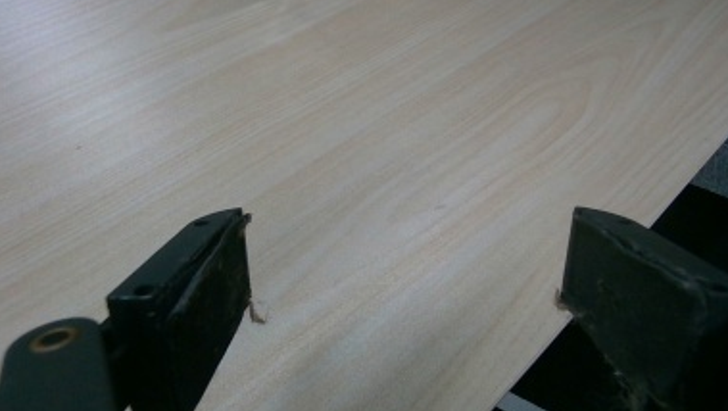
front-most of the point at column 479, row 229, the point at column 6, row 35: the point at column 479, row 229
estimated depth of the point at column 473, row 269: 14.4 centimeters
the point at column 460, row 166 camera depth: 17.1 centimeters
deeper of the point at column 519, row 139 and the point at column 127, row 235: the point at column 519, row 139
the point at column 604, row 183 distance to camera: 16.4 centimeters
